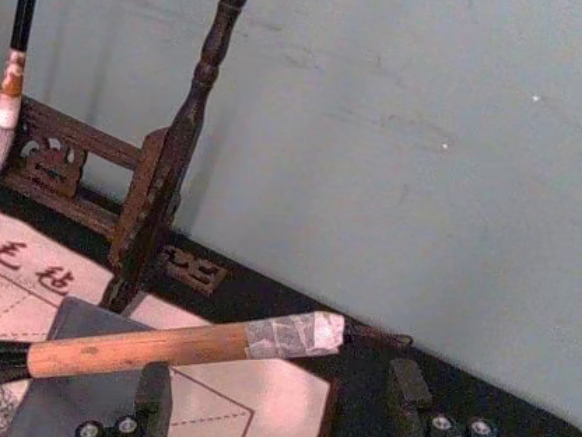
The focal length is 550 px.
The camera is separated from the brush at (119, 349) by 7.5in.
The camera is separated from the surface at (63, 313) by 9.4in.
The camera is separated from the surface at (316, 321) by 7.4in.
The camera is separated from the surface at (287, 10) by 14.9in.
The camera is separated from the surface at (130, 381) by 8.7in.
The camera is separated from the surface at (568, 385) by 17.5in.
